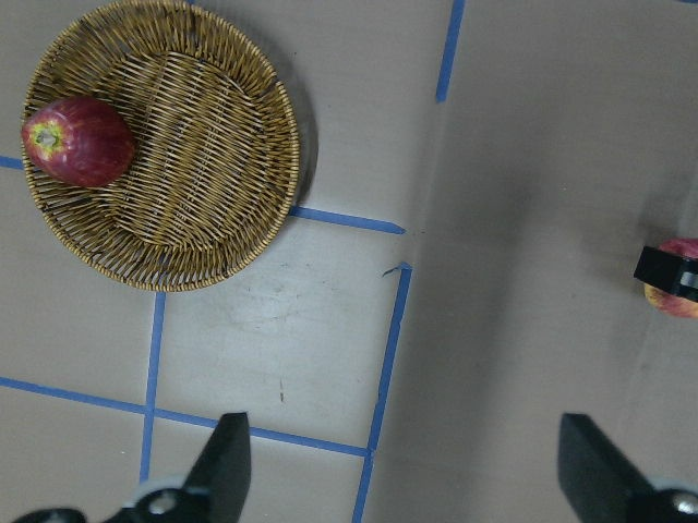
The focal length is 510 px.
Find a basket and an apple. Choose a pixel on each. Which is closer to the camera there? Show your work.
Basket: pixel (202, 198), depth ≈ 48.3 cm
Apple: pixel (76, 138), depth ≈ 40.3 cm
Comparison: 40.3 < 48.3
Closer to the camera: apple
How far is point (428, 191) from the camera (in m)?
0.473
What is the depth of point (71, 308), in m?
0.519
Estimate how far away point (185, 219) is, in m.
0.487
